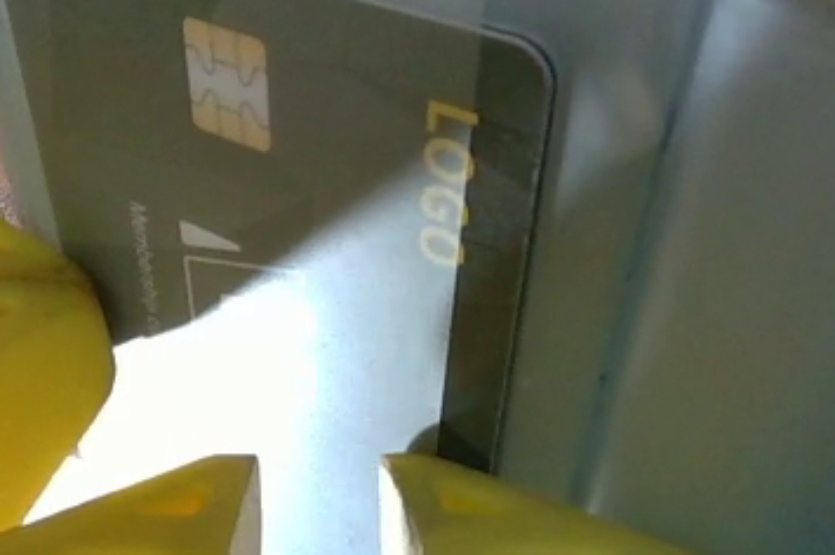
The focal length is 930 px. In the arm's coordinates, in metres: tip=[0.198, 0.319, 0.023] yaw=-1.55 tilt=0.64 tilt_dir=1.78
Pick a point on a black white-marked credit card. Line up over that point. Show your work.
Black white-marked credit card: at (248, 128)
Spot straight below the gripper: (339, 485)
Error right in the picture ≈ -0.009 m
Error up in the picture ≈ 0.040 m
Picture right, in the arm's axes = (cos(yaw), sin(yaw)) = (cos(-1.55), sin(-1.55)) = (0.021, -1.000)
Picture up, in the arm's axes = (-sin(yaw), cos(yaw)) = (1.000, 0.021)
Move = error right × picture right + error up × picture up = -0.009 × (0.021, -1.000) + 0.040 × (1.000, 0.021) = (0.040, 0.010) m
Goal = tip + move = (0.198, 0.319) + (0.040, 0.010) = (0.238, 0.329) m
Distance to move = √(0.040² + 0.010²) = 0.041 m
Already lined up (within 0.02 m)? 0.041 ≥ 0.02, so no
